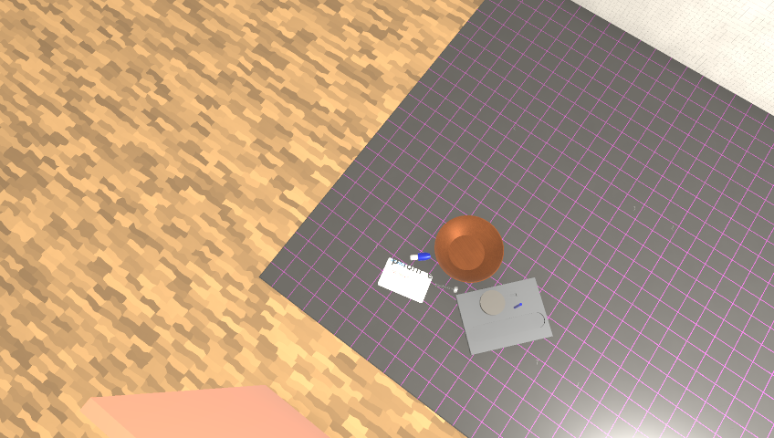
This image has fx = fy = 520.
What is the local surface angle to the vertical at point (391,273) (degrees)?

90 degrees

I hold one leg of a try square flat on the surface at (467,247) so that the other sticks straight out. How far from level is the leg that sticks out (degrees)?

90 degrees

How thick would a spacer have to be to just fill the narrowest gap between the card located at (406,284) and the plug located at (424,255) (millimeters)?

11 millimeters

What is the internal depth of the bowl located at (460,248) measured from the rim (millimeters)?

32 millimeters

